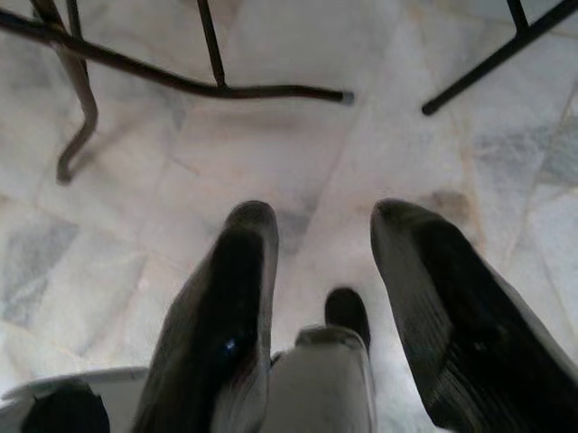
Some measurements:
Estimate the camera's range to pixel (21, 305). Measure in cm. In camera coordinates, pixel (21, 305) has a depth of 78.8cm.
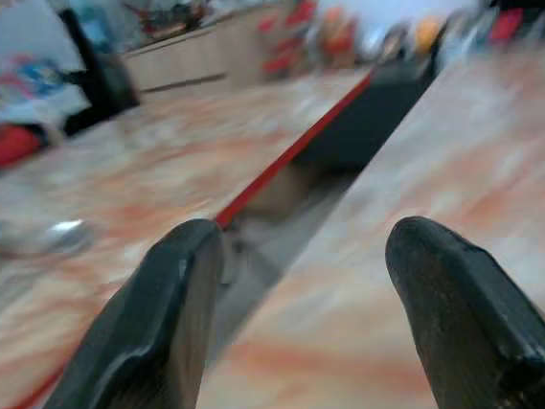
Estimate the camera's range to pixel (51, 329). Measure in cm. In camera coordinates, pixel (51, 329) has a depth of 35.0cm.
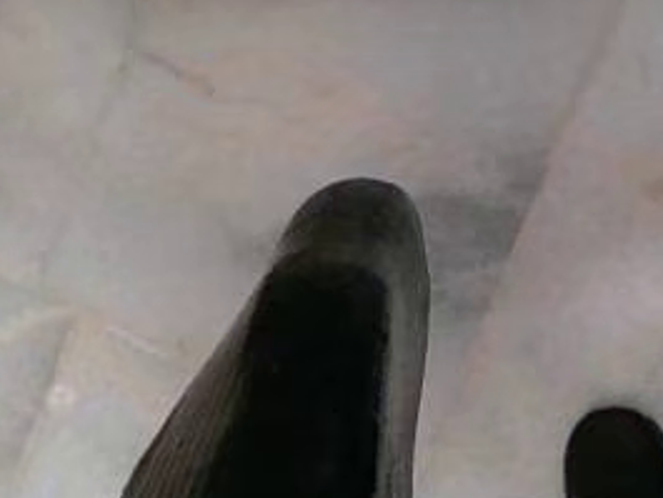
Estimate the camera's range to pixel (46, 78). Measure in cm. In camera coordinates, pixel (46, 78) has a depth of 79.6cm.
